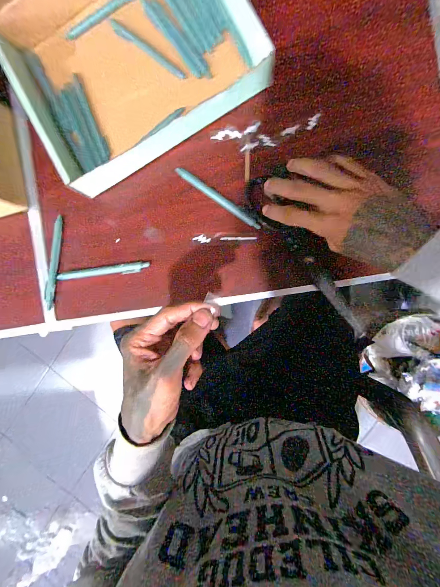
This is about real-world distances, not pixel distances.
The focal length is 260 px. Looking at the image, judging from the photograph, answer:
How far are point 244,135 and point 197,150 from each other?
2.72 inches

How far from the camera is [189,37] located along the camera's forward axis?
1.161 feet

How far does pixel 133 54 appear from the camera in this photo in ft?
1.214

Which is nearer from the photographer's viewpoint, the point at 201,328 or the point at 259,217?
the point at 201,328

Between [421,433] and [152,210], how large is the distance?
1.770ft

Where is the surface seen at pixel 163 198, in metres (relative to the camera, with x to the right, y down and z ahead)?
(-0.081, -0.136, 0.373)

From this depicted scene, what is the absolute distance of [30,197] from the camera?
39.7 cm

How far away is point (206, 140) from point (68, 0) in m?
0.268

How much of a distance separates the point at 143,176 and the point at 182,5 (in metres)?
0.231

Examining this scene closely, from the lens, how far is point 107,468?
245mm

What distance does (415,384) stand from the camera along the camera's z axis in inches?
24.20

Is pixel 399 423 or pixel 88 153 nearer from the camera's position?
pixel 88 153

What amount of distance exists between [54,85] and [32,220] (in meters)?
0.191

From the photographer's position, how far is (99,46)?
14.62 inches

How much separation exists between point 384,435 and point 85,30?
30.80 inches

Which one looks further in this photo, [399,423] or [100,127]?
[399,423]

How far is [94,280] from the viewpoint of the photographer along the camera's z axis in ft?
1.254

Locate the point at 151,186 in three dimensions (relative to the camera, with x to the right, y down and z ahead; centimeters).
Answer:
(-9.9, -15.5, 37.5)

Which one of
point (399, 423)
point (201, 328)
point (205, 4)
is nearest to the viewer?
point (201, 328)

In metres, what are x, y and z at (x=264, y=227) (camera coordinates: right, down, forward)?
(0.062, -0.092, 0.359)

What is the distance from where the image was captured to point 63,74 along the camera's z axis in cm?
36.6

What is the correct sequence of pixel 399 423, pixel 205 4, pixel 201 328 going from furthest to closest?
1. pixel 399 423
2. pixel 205 4
3. pixel 201 328

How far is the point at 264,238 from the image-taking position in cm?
36.1
